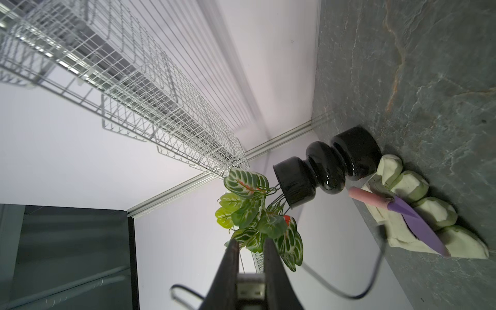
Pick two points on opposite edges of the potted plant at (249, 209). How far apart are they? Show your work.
True span ≈ 14.7 cm
Endpoints: (220, 197), (297, 231)
Apparent span = √((297 - 220)² + (231 - 197)²) = 84 px
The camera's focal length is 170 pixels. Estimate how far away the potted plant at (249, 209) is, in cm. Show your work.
Distance = focal length × true span / apparent span = 170 × 14.7 / 84 = 29.8 cm
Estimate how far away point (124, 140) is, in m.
0.467
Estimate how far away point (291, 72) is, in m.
0.463
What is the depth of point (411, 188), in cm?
23.9
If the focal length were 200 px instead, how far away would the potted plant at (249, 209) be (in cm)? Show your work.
Distance = focal length × true span / apparent span = 200 × 14.7 / 84 = 35.0 cm
